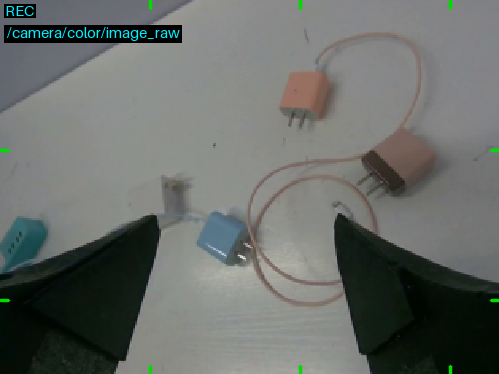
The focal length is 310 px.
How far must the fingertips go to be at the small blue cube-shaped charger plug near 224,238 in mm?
That's about 162 mm.

